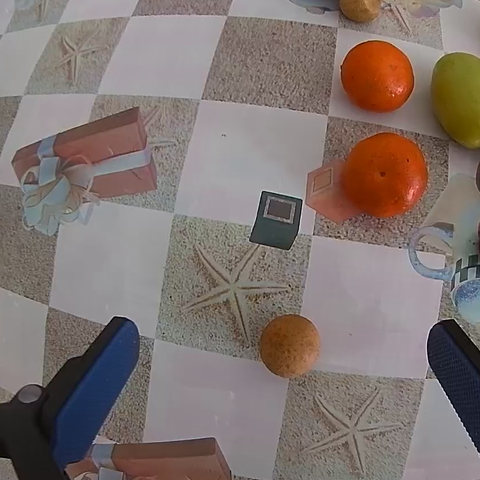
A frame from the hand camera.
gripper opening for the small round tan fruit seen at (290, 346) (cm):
2.5
